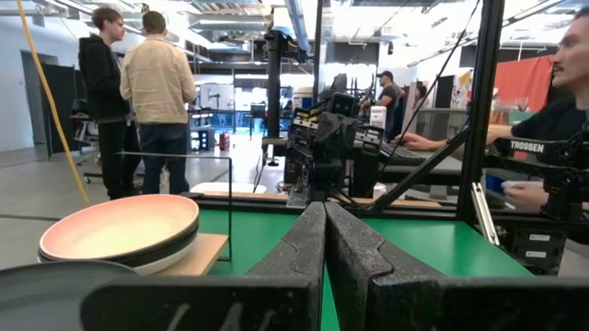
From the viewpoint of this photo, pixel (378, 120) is 340 cm away.
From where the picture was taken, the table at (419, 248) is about 60 cm away.
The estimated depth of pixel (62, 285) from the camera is 28 cm.
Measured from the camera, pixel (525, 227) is 73 cm away.
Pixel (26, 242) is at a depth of 231 cm.
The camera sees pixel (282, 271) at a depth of 6 cm.
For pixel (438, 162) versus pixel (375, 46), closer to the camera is pixel (438, 162).
